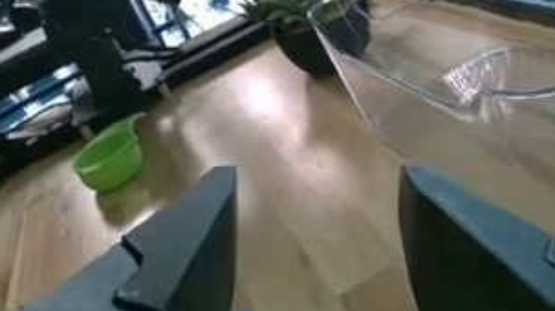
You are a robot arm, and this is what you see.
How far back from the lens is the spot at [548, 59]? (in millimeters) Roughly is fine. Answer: 452 millimeters.
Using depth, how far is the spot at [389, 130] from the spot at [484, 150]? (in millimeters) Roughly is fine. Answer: 84 millimeters.
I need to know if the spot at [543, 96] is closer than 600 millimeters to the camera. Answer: Yes.
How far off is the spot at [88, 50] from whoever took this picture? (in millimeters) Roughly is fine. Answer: 699 millimeters.
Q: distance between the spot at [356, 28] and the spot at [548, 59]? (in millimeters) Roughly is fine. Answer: 183 millimeters.
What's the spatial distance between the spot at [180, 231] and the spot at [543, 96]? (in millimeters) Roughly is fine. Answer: 194 millimeters.
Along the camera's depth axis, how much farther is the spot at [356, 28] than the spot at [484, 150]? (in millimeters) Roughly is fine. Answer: 174 millimeters.
